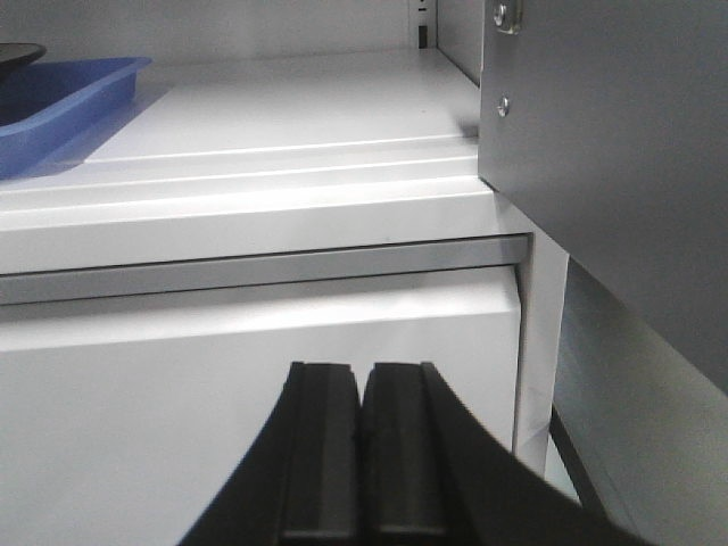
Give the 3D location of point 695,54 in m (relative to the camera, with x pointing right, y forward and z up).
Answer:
(0.083, 0.142, 0.050)

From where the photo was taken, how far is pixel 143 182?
11.88 inches

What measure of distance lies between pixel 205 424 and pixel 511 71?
247 millimetres

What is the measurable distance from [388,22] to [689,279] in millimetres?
559

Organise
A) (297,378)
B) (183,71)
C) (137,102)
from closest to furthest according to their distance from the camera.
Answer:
(297,378), (137,102), (183,71)

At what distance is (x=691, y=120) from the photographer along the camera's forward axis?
14.6 centimetres

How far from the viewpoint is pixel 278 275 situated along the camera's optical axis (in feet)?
0.947

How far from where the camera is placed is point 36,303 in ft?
0.960

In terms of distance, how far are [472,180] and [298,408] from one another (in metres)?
0.212

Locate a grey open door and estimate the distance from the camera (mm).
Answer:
(614, 159), 178 mm

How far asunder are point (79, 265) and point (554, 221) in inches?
8.76

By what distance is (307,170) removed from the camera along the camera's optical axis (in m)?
0.306

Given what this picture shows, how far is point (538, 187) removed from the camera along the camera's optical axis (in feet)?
0.752

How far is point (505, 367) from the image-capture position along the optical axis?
12.67 inches

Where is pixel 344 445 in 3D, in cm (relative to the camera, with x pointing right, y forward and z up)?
(-0.3, 8.6, -2.9)

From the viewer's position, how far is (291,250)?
282mm

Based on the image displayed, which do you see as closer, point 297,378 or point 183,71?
point 297,378

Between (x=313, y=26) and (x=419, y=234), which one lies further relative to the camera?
(x=313, y=26)
